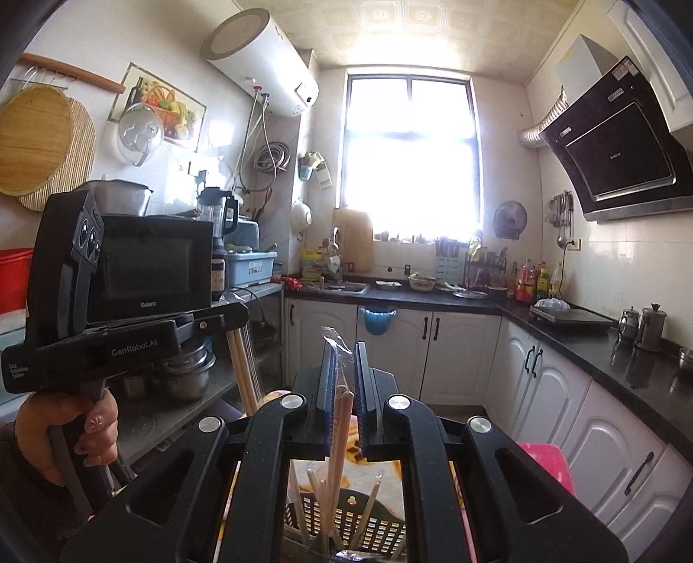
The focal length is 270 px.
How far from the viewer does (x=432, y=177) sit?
6.163 feet

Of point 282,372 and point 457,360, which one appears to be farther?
point 282,372

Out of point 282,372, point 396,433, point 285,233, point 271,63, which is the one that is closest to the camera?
point 396,433

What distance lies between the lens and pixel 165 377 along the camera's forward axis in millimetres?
736

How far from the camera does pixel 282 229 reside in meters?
1.735

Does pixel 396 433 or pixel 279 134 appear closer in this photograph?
pixel 396 433

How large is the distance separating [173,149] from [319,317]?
1.187 meters

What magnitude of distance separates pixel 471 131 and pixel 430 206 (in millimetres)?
815

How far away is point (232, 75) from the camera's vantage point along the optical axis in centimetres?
104.8

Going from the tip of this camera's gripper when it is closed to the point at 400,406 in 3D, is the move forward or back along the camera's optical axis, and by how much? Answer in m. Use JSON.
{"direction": "back", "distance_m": 0.053}

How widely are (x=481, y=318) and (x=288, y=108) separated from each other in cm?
179.2

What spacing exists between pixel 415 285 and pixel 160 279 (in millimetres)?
1475

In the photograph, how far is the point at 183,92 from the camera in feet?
2.848

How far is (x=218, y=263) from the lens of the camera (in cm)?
92.3

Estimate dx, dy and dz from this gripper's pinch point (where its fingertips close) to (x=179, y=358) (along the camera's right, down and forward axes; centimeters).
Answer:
(-54.8, 20.8, 60.3)

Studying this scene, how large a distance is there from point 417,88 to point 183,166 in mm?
2043

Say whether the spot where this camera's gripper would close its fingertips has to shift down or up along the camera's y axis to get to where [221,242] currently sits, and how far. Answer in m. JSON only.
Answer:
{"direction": "up", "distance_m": 0.201}

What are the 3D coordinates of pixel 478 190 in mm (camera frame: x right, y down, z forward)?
(1056, -739, 1807)

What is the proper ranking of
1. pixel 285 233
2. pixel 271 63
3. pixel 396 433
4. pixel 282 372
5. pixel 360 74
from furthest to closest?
pixel 360 74 → pixel 285 233 → pixel 282 372 → pixel 271 63 → pixel 396 433

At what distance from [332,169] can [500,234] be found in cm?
137.5

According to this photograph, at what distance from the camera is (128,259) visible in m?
0.488

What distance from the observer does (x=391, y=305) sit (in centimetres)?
139.3

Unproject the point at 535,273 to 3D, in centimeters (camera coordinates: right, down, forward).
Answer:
(126.0, -7.4, 142.4)

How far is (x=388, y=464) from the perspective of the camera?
450 mm

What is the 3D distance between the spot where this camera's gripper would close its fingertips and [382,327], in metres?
1.239

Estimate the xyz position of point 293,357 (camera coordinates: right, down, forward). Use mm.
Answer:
(-307, 438, 1541)
